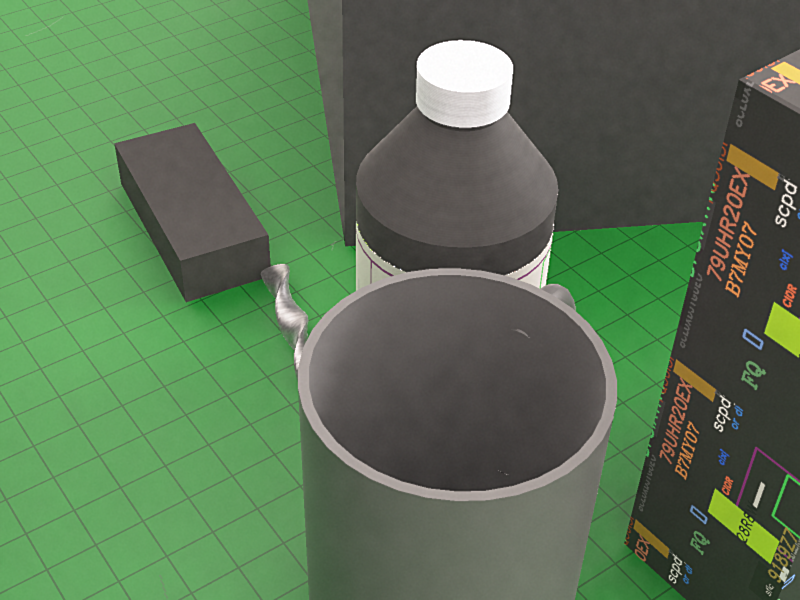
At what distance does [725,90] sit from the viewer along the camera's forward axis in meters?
0.515

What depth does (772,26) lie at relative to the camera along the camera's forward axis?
1.627 ft

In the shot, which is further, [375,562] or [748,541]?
[748,541]

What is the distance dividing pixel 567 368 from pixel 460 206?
0.203 feet

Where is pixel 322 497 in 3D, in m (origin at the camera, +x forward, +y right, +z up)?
(0.337, -0.022, -0.055)

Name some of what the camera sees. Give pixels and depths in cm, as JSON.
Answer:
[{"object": "block", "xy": [193, 211], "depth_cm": 52.4}]

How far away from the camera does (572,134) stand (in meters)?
0.520

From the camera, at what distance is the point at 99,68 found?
649mm

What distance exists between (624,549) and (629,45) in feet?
0.667

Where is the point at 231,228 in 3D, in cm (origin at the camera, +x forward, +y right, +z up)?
(51.6, -7.2, 3.1)

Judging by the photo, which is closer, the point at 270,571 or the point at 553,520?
the point at 553,520

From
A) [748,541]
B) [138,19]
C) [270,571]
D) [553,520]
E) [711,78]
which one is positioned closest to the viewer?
[553,520]

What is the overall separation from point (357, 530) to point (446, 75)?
14.2cm

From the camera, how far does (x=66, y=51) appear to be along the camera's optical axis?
2.169 feet

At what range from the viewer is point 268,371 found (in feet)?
1.599

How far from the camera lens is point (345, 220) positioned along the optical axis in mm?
535

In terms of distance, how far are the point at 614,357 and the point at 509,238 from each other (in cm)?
12.9

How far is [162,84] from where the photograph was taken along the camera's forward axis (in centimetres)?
63.9
